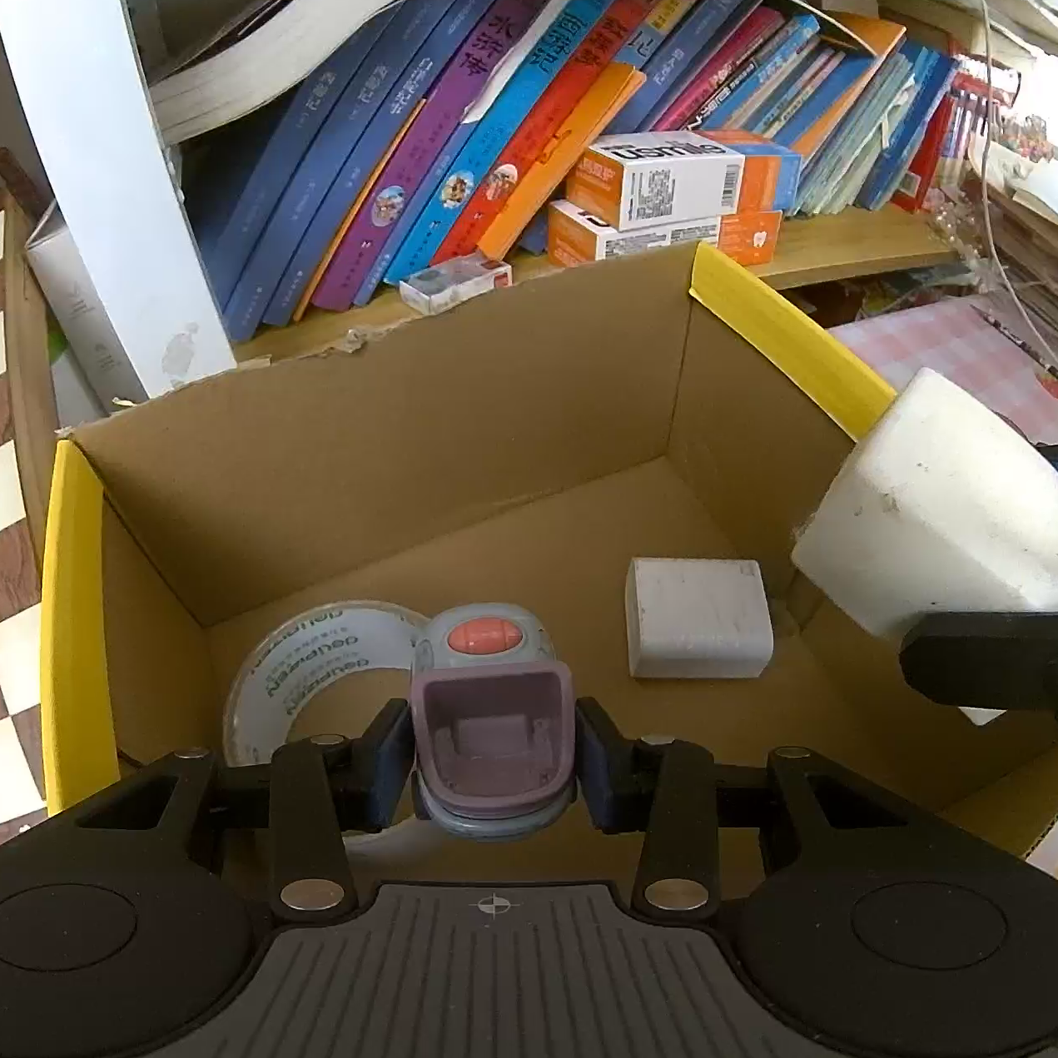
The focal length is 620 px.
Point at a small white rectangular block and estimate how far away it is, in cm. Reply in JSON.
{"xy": [700, 618], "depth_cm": 21.2}
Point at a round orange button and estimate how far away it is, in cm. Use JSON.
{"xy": [486, 637], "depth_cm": 14.3}
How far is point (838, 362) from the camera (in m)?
0.165
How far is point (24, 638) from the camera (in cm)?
16.3
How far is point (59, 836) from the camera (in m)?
0.060
